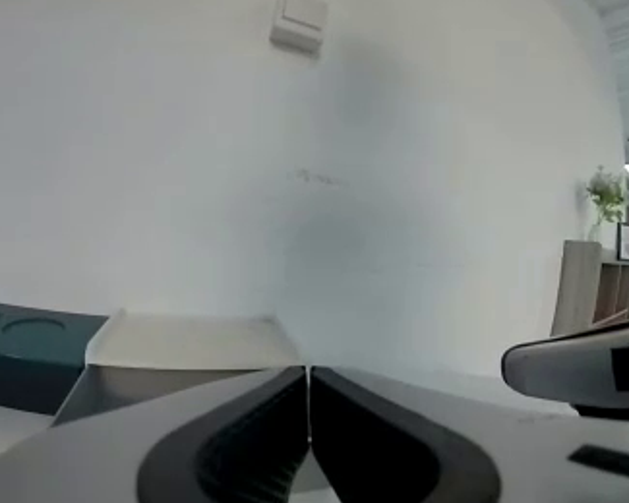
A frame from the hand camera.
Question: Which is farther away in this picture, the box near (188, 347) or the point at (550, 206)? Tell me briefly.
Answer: the point at (550, 206)

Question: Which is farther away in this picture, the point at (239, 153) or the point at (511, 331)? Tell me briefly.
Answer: the point at (511, 331)

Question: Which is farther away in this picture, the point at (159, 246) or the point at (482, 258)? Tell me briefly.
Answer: the point at (482, 258)

